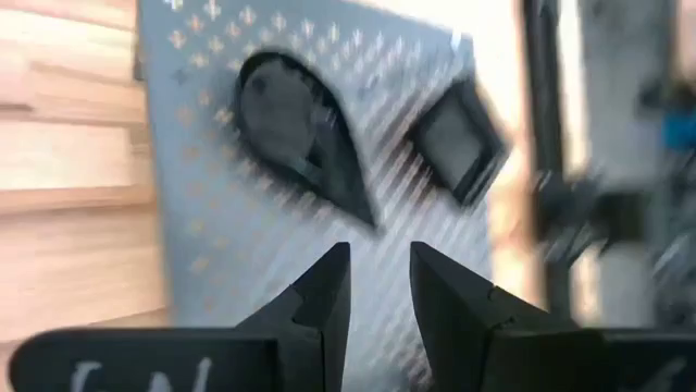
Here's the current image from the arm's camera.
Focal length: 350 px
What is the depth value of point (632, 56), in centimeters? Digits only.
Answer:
227.8
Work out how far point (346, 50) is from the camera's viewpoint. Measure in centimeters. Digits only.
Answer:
19.7
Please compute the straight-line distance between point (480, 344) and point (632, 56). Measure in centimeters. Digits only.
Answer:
302.3
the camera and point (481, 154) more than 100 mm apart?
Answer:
yes
